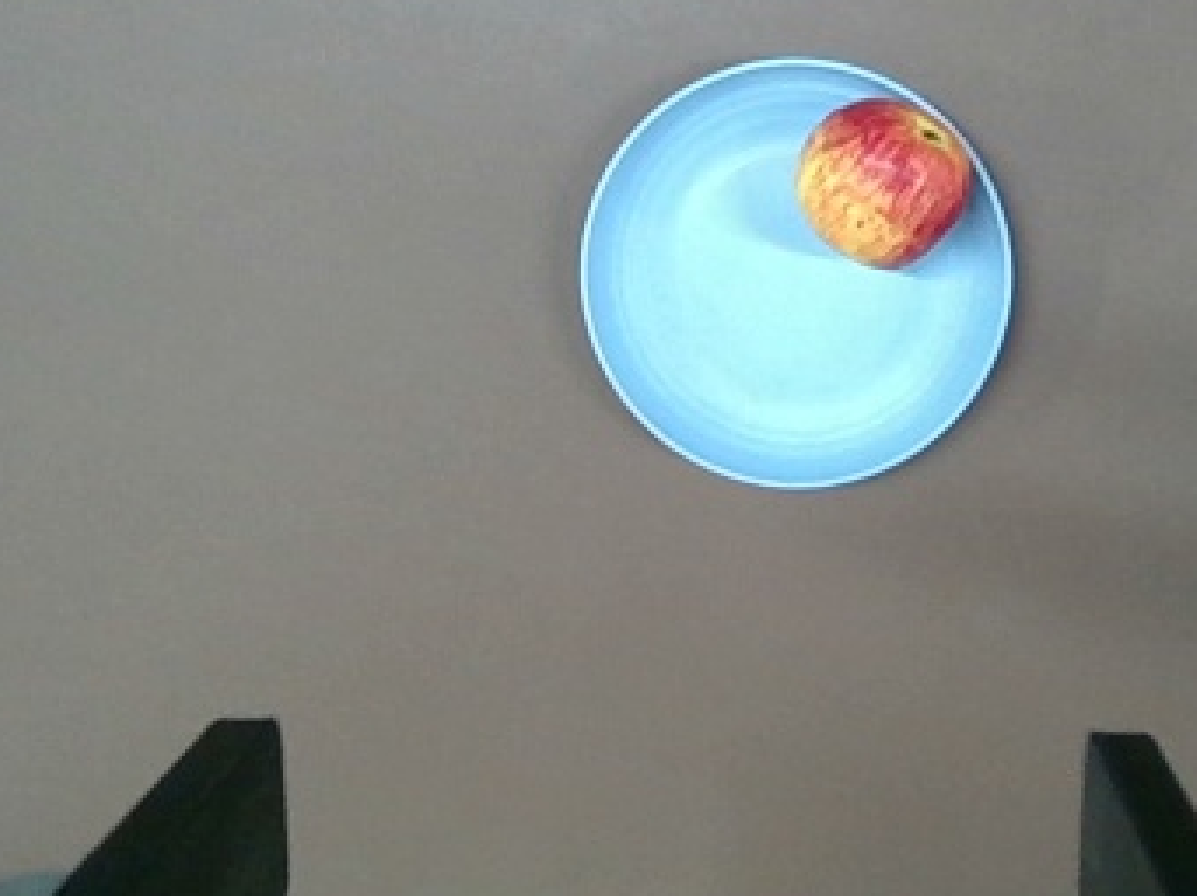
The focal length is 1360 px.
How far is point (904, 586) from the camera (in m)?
0.67
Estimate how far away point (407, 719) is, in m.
0.70
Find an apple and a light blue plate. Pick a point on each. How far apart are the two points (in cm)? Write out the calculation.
Apple: at (887, 169), depth ≈ 56.3 cm
Light blue plate: at (785, 362), depth ≈ 64.9 cm
Difference across the image ≈ 9.3 cm
Depth difference = 64.9 - 56.3 = 8.6 cm
Total distance = √(difference across the image² + depth difference²) = √(9.3² + 8.6²) = 12.7 cm
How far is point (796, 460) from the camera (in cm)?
64.6
